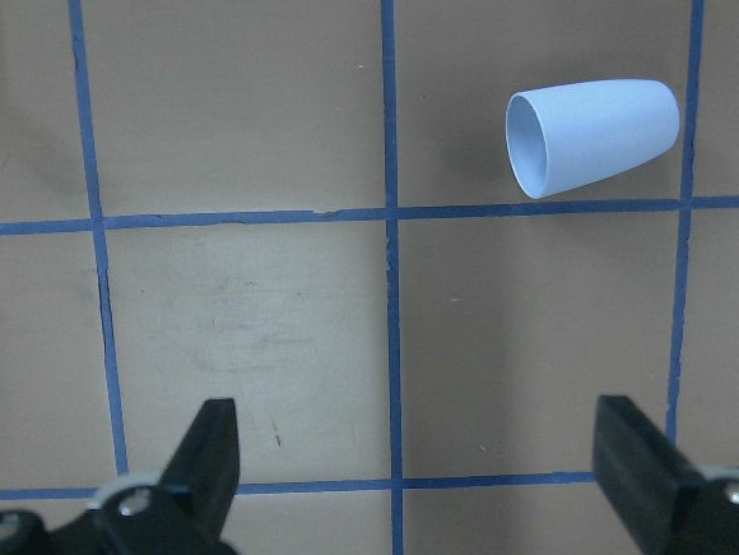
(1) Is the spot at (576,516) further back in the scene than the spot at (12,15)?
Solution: Yep
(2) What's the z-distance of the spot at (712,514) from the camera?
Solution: About 94 mm
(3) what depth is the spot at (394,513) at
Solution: About 534 mm
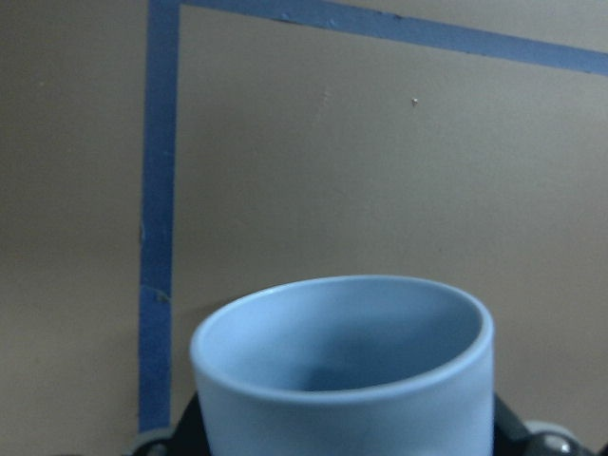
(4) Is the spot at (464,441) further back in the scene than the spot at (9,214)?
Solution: Nope
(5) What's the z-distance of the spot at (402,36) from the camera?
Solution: About 167 mm
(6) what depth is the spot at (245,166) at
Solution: About 152 mm
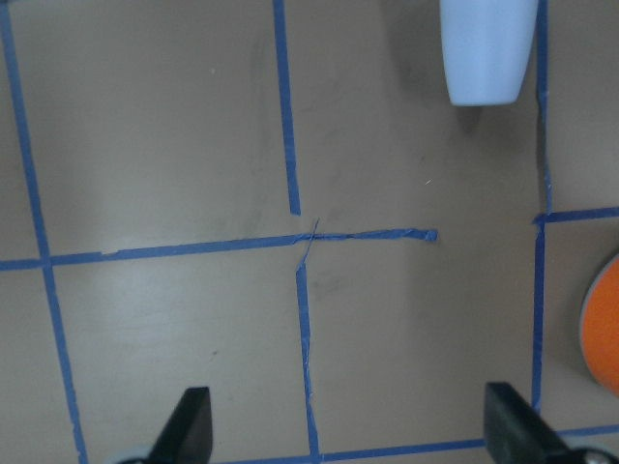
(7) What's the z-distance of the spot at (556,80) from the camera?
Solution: About 415 mm
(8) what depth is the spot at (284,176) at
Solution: About 424 mm
